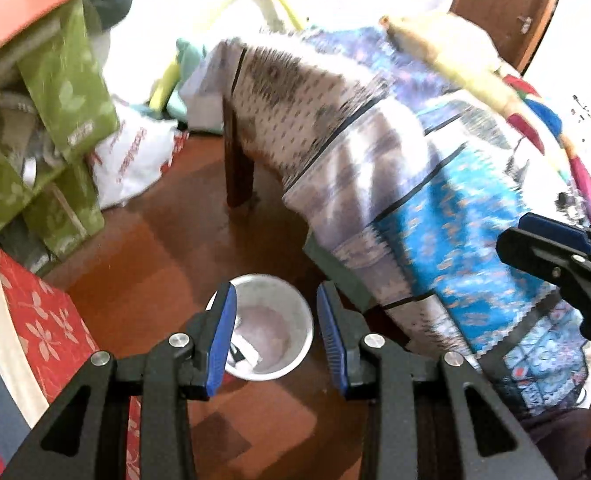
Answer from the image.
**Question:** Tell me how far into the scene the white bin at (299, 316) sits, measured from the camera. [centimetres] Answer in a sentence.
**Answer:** That's 48.2 centimeters.

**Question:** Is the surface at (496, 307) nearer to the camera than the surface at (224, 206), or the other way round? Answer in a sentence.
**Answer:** The surface at (496, 307) is closest.

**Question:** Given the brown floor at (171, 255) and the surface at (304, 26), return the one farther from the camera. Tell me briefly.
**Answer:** Farther: the surface at (304, 26)

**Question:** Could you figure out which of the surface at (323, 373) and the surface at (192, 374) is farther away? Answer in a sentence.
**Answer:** The more distant is the surface at (323, 373).

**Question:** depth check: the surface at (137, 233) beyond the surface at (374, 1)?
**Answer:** no

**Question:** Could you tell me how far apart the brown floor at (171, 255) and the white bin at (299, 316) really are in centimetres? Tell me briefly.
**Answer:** Estimated: 38.8 centimeters.

